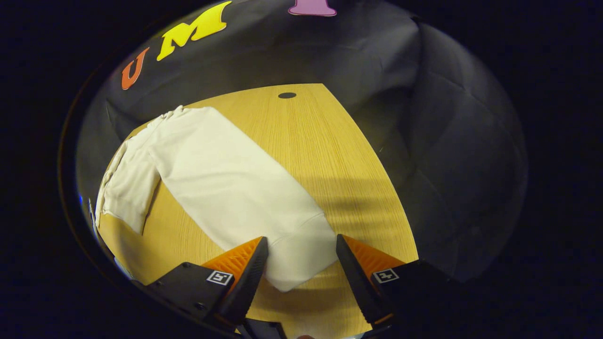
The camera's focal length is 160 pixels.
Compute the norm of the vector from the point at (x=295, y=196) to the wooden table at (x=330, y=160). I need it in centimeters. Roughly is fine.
8

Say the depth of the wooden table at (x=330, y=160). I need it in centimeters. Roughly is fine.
22

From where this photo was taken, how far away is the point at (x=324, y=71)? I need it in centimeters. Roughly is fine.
42

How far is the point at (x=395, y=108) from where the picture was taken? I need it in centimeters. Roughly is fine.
46

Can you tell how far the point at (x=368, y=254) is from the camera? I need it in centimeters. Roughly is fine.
10

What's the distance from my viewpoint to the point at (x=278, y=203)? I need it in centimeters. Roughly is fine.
17

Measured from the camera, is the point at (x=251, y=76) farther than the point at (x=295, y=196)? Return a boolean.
True

